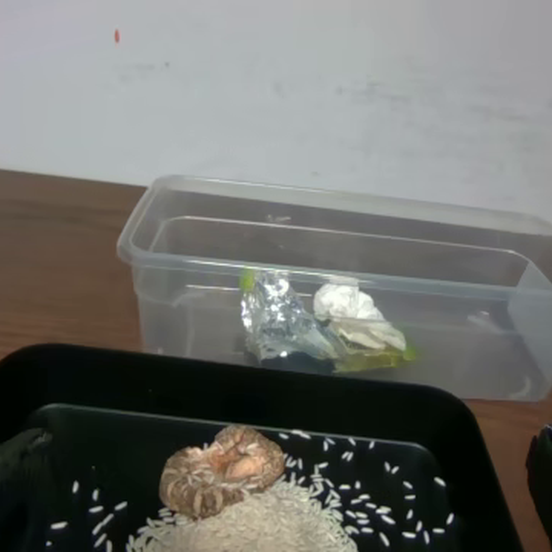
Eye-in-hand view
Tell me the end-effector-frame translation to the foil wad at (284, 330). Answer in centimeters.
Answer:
Using the gripper's own axes, the move from the fingertips to the foil wad at (284, 330) is 0.7 centimeters left, 9.9 centimeters down and 20.2 centimeters forward.
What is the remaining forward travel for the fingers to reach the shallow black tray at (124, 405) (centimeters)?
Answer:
The shallow black tray at (124, 405) is 16.7 centimeters ahead.
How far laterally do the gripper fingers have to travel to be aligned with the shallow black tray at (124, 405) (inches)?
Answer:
It comes to 4.1 inches left.
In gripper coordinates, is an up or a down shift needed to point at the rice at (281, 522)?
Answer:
To aim directly at the rice at (281, 522), the end effector must shift, in its own frame, down.
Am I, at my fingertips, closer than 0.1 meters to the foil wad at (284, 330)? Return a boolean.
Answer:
false
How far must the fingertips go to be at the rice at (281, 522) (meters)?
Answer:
0.178 meters, roughly.
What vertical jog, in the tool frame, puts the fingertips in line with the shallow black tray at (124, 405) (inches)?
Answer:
The up/down move of the end effector in its own frame that lines it up with the shallow black tray at (124, 405) is 5.2 inches down.
